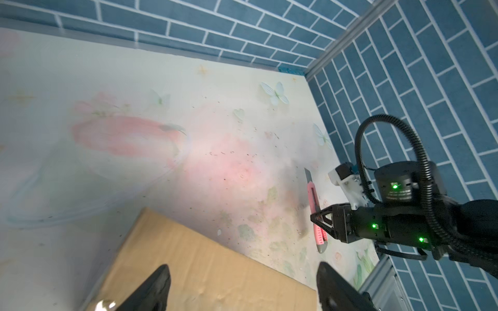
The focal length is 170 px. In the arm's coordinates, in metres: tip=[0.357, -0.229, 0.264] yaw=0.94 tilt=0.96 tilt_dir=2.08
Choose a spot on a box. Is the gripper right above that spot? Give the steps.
Box: at (218, 280)
Spot straight below the gripper: (193, 260)
Gap right in the image ≈ 0.026 m
Gap up in the image ≈ -0.017 m
Image right, in the arm's axes = (cos(yaw), sin(yaw)) = (cos(0.94), sin(0.94)) = (0.590, 0.808)
Image up, in the arm's axes = (-sin(yaw), cos(yaw)) = (-0.808, 0.590)
Move = gap right * image right + gap up * image up = 0.026 * (0.590, 0.808) + (-0.017) * (-0.808, 0.590) = (0.029, 0.011) m
Target = tip + move = (0.357, -0.229) + (0.029, 0.011) = (0.386, -0.218) m
Distance to move = sqrt(0.029^2 + 0.011^2) = 0.031 m
Lined up (within 0.02 m)? 0.031 >= 0.02, so no
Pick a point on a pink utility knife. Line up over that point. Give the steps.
Pink utility knife: at (320, 234)
Spot straight below the gripper: (193, 260)
Gap right in the image ≈ 0.320 m
Gap up in the image ≈ 0.030 m
Image right, in the arm's axes = (cos(yaw), sin(yaw)) = (cos(0.94), sin(0.94)) = (0.590, 0.808)
Image up, in the arm's axes = (-sin(yaw), cos(yaw)) = (-0.808, 0.590)
Move = gap right * image right + gap up * image up = 0.320 * (0.590, 0.808) + 0.030 * (-0.808, 0.590) = (0.165, 0.276) m
Target = tip + move = (0.357, -0.229) + (0.165, 0.276) = (0.522, 0.047) m
Distance to move = sqrt(0.165^2 + 0.276^2) = 0.322 m
Lined up to begin with (within 0.02 m)? 0.322 >= 0.02, so no
